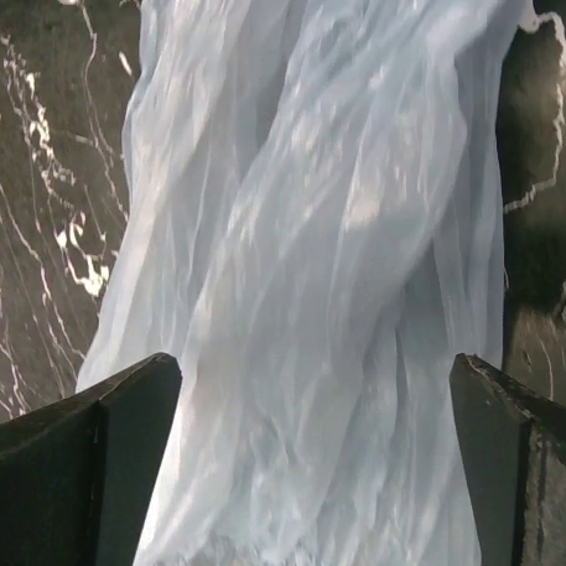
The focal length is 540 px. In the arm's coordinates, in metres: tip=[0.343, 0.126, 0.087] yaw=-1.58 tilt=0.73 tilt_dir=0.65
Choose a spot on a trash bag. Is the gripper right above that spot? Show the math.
Trash bag: at (379, 104)
Spot straight below the gripper: (407, 294)
Offset right in the picture ≈ 0.002 m
Offset up in the picture ≈ 0.070 m
Picture right, in the arm's axes = (cos(yaw), sin(yaw)) = (cos(-1.58), sin(-1.58)) = (-0.009, -1.000)
Picture up, in the arm's axes = (-sin(yaw), cos(yaw)) = (1.000, -0.009)
Move = offset right * picture right + offset up * picture up = 0.002 * (-0.009, -1.000) + 0.070 * (1.000, -0.009) = (0.070, -0.003) m
New position = tip + move = (0.343, 0.126) + (0.070, -0.003) = (0.413, 0.123) m
Length of the move = sqrt(0.070^2 + (-0.003)^2) = 0.070 m
Lined up (within 0.02 m)? 0.070 >= 0.02, so no
